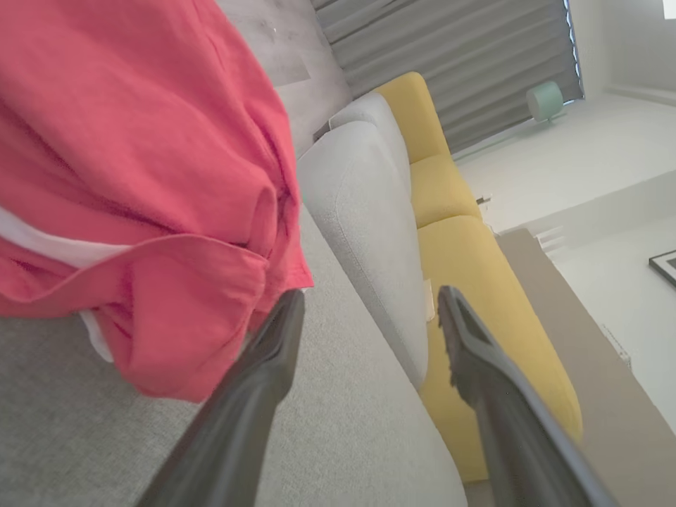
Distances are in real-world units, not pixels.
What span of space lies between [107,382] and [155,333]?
5.4cm

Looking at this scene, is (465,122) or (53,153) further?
(465,122)

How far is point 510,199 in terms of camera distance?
86.79 inches

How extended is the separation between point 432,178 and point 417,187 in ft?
0.418

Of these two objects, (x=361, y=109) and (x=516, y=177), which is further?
(x=516, y=177)

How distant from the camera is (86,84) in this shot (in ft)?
0.413

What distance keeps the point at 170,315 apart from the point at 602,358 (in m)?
1.340

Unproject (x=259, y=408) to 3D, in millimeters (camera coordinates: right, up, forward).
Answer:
(-16, -32, 70)

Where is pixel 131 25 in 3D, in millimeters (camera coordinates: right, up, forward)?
(-81, 90, 143)

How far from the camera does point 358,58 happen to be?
3351 millimetres

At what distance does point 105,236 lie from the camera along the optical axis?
0.431 feet

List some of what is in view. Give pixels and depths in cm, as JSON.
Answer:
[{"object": "garment", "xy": [95, 183], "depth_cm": 12.3}]

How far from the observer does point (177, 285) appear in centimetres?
13.5

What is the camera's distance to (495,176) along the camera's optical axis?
262.8cm

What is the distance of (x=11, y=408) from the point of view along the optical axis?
126mm

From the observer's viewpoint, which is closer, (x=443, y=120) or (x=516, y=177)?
(x=516, y=177)

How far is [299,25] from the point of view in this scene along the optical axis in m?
2.441
